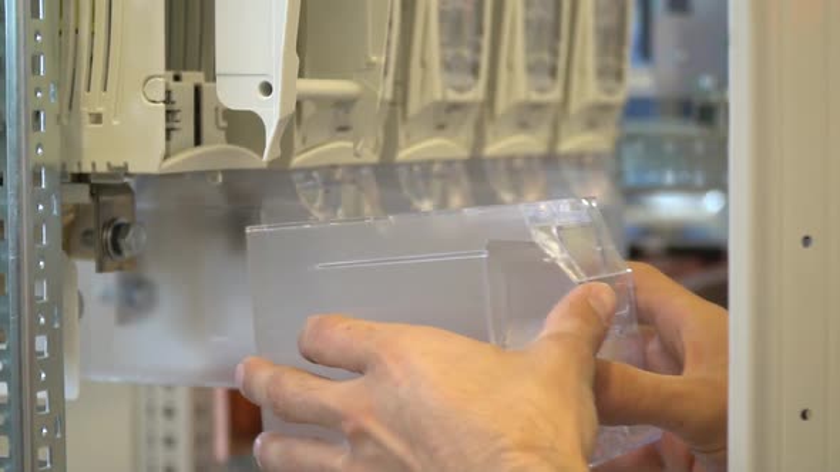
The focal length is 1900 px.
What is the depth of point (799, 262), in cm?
102.2
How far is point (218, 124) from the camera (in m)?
1.148
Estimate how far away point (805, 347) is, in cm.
102.6
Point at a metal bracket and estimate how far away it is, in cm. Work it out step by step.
Pixel: (104, 228)
Edges: (93, 184), (117, 270)
Span in the image = √((117 - 93)² + (270 - 184)²) = 89 px
True span ≈ 5.6 cm
Depth = focal length × true span / span in the image = 1900 × 5.6 / 89 = 119.6 cm
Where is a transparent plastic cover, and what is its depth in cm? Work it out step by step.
Pixel: (442, 282)
Edges: (251, 276), (630, 287)
Span in the image = √((630 - 251)² + (287 - 276)²) = 379 px
True span ≈ 21.9 cm
Depth = focal length × true span / span in the image = 1900 × 21.9 / 379 = 109.8 cm
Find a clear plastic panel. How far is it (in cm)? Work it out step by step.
Pixel: (211, 255)
Edges: (83, 319), (608, 157)
Span in the image = √((608 - 83)² + (319 - 157)²) = 549 px
True span ≈ 36.3 cm
Depth = focal length × true span / span in the image = 1900 × 36.3 / 549 = 125.6 cm
